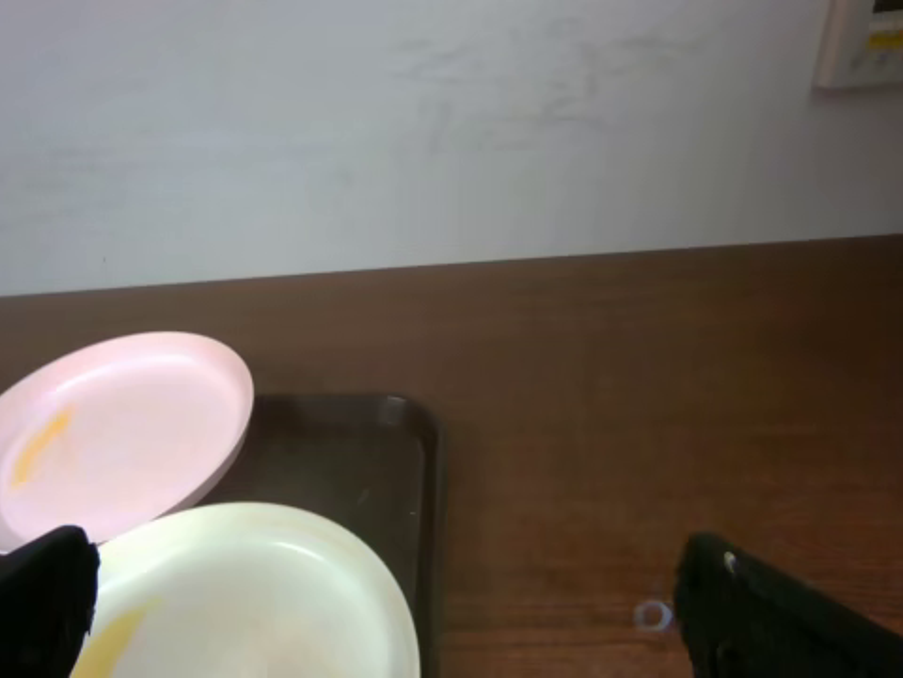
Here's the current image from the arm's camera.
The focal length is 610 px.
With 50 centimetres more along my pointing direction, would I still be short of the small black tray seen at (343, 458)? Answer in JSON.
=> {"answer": false}
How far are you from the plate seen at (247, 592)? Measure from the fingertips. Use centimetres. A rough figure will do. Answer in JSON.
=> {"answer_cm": 22}
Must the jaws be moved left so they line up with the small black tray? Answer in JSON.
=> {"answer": true}
